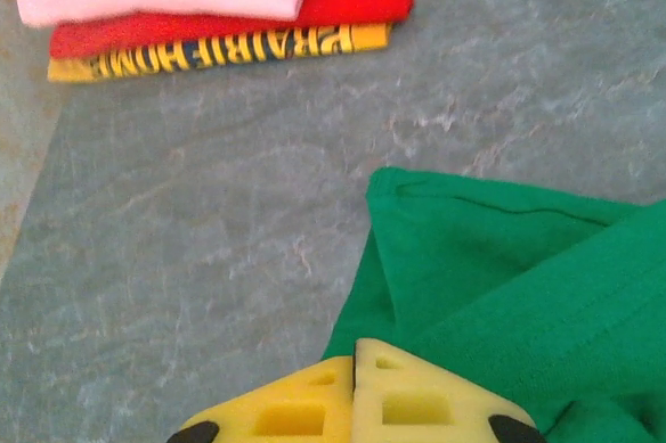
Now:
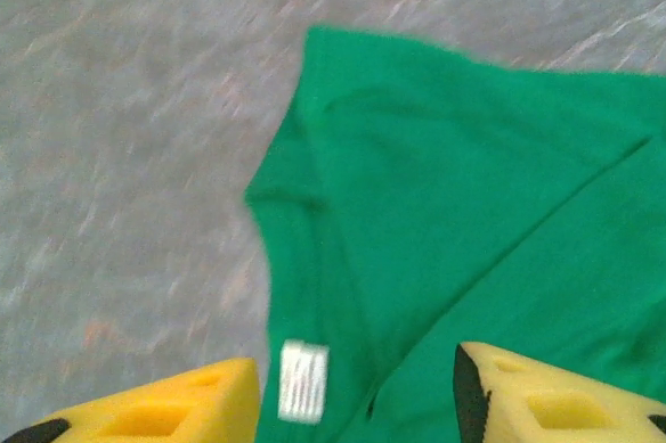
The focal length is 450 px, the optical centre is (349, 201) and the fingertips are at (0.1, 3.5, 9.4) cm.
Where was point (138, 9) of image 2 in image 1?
[222, 169]
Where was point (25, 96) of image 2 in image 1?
[123, 248]
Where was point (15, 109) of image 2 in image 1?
[114, 261]
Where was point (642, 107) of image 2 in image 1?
out of view
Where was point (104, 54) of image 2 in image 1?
[190, 211]
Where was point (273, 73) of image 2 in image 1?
[343, 236]
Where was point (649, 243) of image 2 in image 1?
out of view
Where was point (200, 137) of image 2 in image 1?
[274, 296]
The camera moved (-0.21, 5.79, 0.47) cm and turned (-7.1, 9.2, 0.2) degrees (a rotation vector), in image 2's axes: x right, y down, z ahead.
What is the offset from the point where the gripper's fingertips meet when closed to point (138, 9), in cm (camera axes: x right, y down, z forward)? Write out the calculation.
Same point in image 1: (222, 169)
Lens distortion: small
With the camera's turn undone = (222, 169) rotated by (7.1, -9.2, -0.2) degrees = (136, 109)
Disparity in y = 109 - 9 = 100 px
Pixels from centre = 109 - 201 = -92 px
Depth = (focal length * move down - pixels from centre * move ahead) / disparity = (450 * 5.79 - (-92) * 0.47) / 100 = (2605.5 - (-43.24)) / 100 = 2648.74 / 100 = 26.5 cm
Right of the camera = (x - centre x) * depth / focal length = (138 - 349) * 26.5 / 450 = -12.4 cm
Down from the camera = (y - centre y) * depth / focal length = (9 - 201) * 26.5 / 450 = -11.3 cm
Offset = (right, down, depth) - fingertips = (-12.4, -11.3, 26.5) - (0.1, 3.5, 9.4) = (-12.5, -14.8, 17.1) cm
Between the fingers? no
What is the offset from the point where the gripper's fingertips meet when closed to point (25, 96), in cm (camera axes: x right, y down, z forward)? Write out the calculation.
Same point in image 1: (123, 248)
Lens distortion: small
With the camera's turn undone = (123, 248) rotated by (7.1, -9.2, -0.2) degrees = (25, 195)
Disparity in y = 195 - 96 = 99 px
Pixels from centre = 195 - 201 = -6 px
Depth = (focal length * move down - pixels from centre * move ahead) / disparity = (450 * 5.79 - (-6) * 0.47) / 99 = (2605.5 - (-2.82)) / 99 = 2608.32 / 99 = 26.3 cm
Right of the camera ~ -19.1 cm
Down from the camera ~ -6.3 cm
Offset = (right, down, depth) - fingertips = (-19.1, -6.3, 26.3) - (0.1, 3.5, 9.4) = (-19.2, -9.8, 16.9) cm
Between the fingers? no
